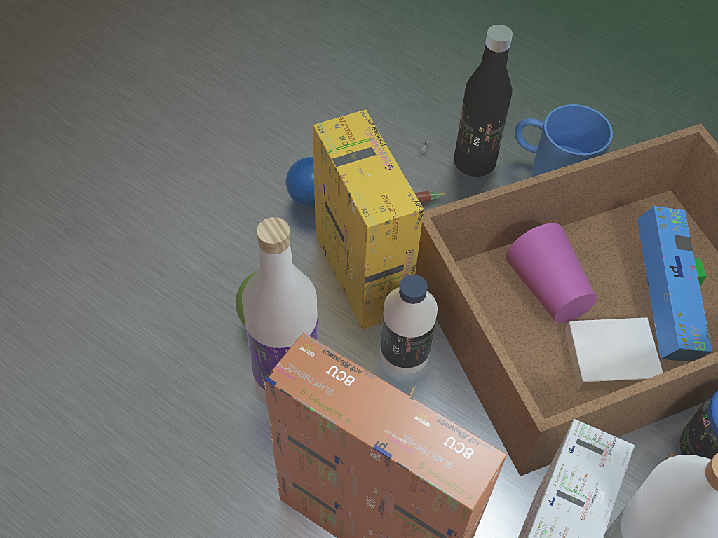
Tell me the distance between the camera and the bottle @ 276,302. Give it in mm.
Roughly 887 mm.
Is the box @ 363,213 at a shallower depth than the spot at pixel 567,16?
yes
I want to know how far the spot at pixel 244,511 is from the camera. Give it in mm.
990 mm from the camera.
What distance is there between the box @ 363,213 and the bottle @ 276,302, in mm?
They're about 143 mm apart.
